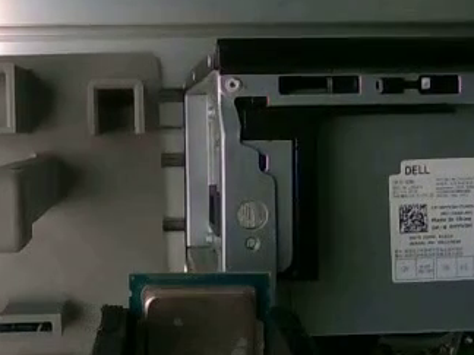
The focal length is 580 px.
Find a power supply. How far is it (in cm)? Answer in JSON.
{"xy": [468, 193], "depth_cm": 20.1}
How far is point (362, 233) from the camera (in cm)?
20.0
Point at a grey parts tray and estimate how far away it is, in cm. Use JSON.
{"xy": [117, 221], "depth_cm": 35.2}
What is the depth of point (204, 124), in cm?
34.8
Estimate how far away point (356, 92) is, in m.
0.191
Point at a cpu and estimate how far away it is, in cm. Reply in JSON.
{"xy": [201, 342], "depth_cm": 15.1}
